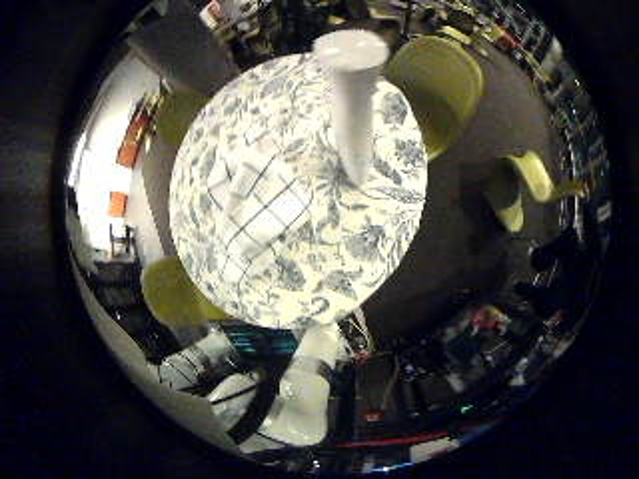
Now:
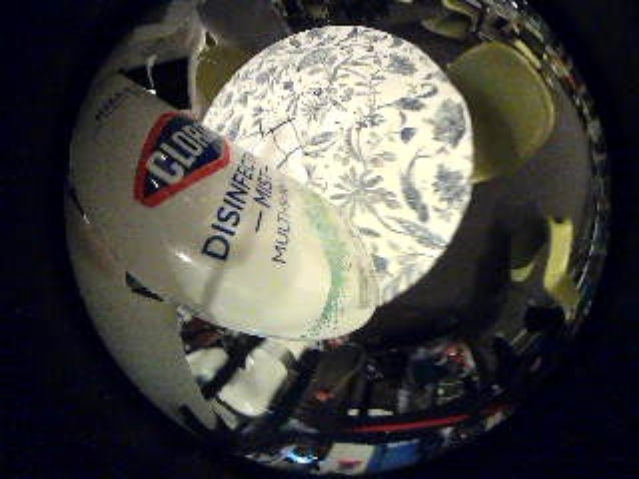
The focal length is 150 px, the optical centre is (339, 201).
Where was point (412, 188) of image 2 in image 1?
[380, 162]
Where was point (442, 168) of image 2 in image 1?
[398, 141]
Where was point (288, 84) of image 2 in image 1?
[255, 110]
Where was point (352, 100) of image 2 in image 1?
[314, 111]
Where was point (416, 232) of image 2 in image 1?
[396, 194]
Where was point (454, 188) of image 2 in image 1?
[412, 152]
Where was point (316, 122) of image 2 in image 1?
[288, 134]
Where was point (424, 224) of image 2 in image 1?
[400, 186]
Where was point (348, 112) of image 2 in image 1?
[313, 120]
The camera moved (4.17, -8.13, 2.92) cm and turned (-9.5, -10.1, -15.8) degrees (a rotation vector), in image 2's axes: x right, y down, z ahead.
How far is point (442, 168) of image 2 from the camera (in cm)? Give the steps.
Match in image 1: (398, 141)
Lens distortion: too large to triangulate
Depth ≈ 24.7 cm
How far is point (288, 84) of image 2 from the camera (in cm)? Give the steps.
Match in image 1: (255, 110)
Lens distortion: too large to triangulate
Depth ≈ 34.5 cm
